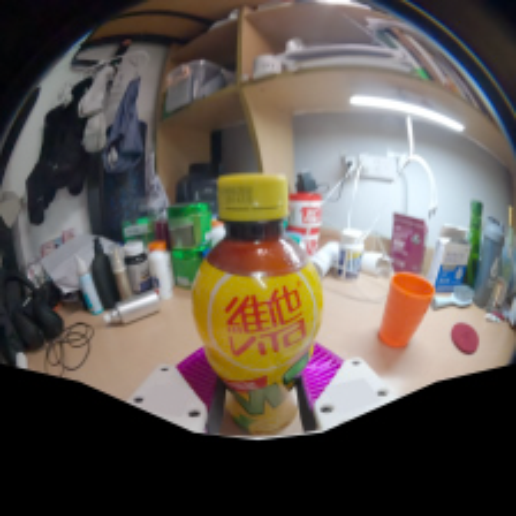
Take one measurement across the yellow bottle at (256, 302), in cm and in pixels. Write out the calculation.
Real size ≈ 4.7 cm
Endpoints: (192, 302), (321, 302)
Size in the image = 321 − 192 = 129 px
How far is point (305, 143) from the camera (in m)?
0.638
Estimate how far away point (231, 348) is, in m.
0.064
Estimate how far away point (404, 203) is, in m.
0.519
